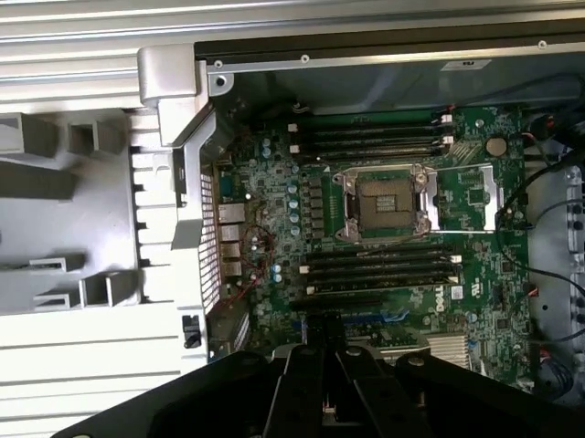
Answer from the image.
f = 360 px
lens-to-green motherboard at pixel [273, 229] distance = 361 millimeters
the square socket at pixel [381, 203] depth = 356 millimeters
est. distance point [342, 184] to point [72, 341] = 329 millimeters
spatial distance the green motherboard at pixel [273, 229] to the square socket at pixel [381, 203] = 110 millimeters
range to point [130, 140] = 372 millimeters
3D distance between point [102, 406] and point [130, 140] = 285 millimeters
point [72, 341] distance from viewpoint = 380 millimeters
